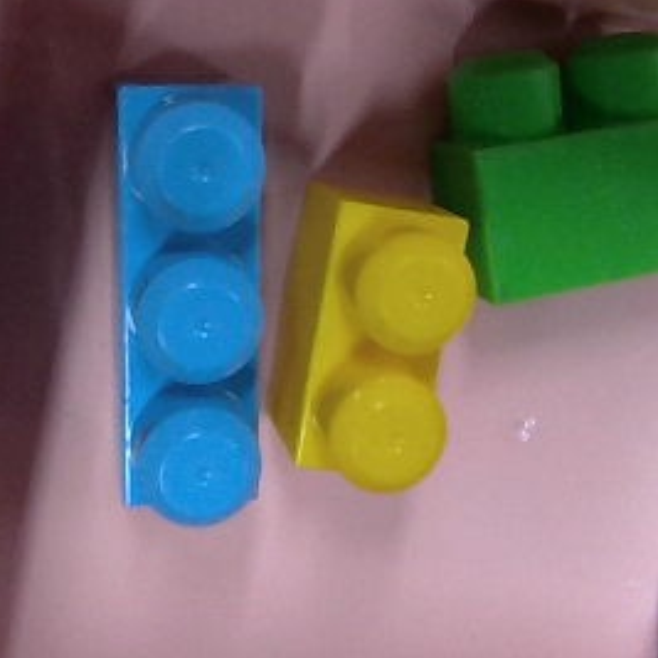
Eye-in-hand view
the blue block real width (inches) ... 1.3
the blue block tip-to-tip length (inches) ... 3.8
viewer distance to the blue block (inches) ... 9.5
